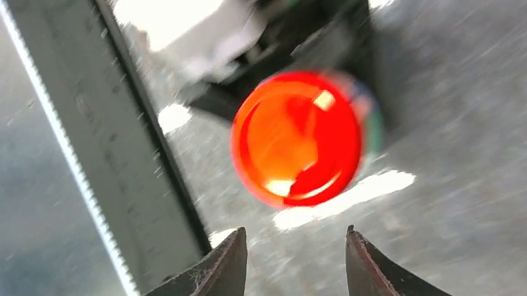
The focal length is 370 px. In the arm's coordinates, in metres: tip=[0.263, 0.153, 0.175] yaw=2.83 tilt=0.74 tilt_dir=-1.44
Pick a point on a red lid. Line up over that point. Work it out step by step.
Red lid: pixel (295, 131)
Spot straight below the gripper: (371, 174)
Offset right in the picture: about -0.012 m
Offset up in the picture: about 0.041 m
Picture right, in the arm's axes = (cos(yaw), sin(yaw)) = (cos(2.83), sin(2.83)) = (-0.952, 0.307)
Picture up, in the arm's axes = (-sin(yaw), cos(yaw)) = (-0.307, -0.952)
Move = offset right * picture right + offset up * picture up = -0.012 * (-0.952, 0.307) + 0.041 * (-0.307, -0.952) = (-0.001, -0.043) m
New position = tip + move = (0.263, 0.153) + (-0.001, -0.043) = (0.262, 0.110) m
Distance to move = sqrt((-0.001)^2 + (-0.043)^2) = 0.043 m
Already lined up (within 0.02 m)? 0.043 >= 0.02, so no
